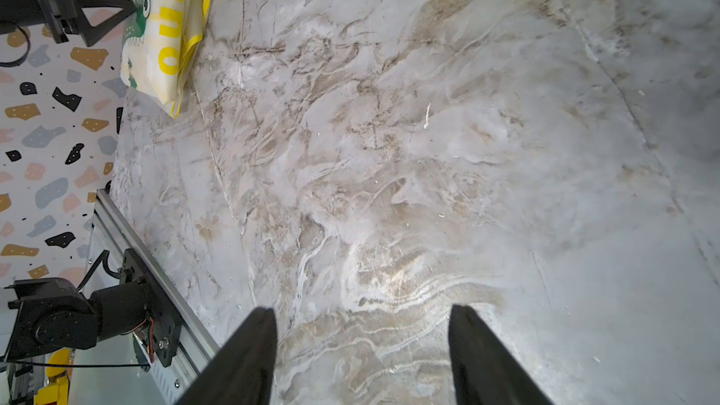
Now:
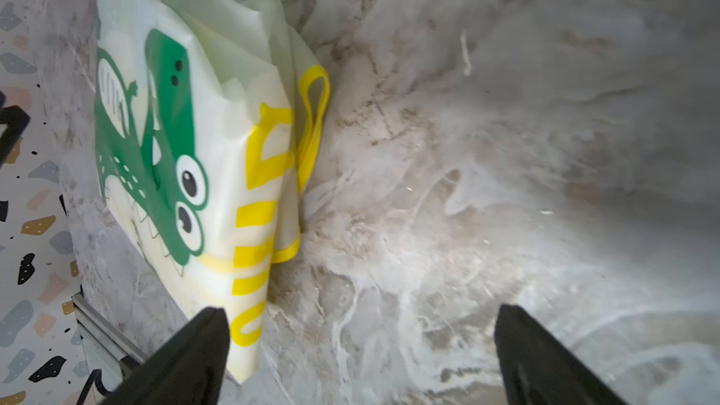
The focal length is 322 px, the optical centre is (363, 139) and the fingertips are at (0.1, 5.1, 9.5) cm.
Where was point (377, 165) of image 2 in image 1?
[362, 162]
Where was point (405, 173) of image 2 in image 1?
[377, 171]
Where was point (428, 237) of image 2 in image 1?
[378, 213]
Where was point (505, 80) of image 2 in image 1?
[441, 138]
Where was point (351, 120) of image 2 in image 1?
[356, 130]
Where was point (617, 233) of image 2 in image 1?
[470, 237]
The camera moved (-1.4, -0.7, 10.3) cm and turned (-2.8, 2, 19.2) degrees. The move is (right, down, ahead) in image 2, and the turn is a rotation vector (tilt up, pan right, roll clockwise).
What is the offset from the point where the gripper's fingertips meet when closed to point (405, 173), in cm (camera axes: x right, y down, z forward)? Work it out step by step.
Same point in image 1: (377, 171)
Lens distortion: small, but non-square pixels can throw off triangulation
Estimated depth ≈ 15.9 cm
Right of the camera ≈ 2.1 cm
Down from the camera ≈ 1.5 cm
Offset = (right, down, depth) − fingertips = (2.1, 1.5, 15.9) − (0.1, 5.1, 9.5) = (2.0, -3.6, 6.4) cm
If I closed now, would that point be between the fingertips? no
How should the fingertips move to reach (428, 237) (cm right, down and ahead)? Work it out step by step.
Same point in image 1: (378, 213)
Lens distortion: small
With the camera's turn undone = (378, 213) rotated by (2.8, -2, -19.2) degrees = (387, 190)
Parallax in y = 190 − 237 = -47 px
Pixels from centre = 190 − 139 = 51 px
Depth = (focal length × move down − pixels from centre × move ahead) / parallax = (322 × (-0.7) − 51 × 10.3) / (-47) = (-225.4 − 525.3) / (-47) = -750.7 / (-47) = 16.0 cm
Right of the camera ≈ 3.2 cm
Down from the camera ≈ 4.5 cm
Offset = (right, down, depth) − fingertips = (3.2, 4.5, 16.0) − (0.1, 5.1, 9.5) = (3.1, -0.6, 6.5) cm
If I closed now, would that point be between the fingertips? no
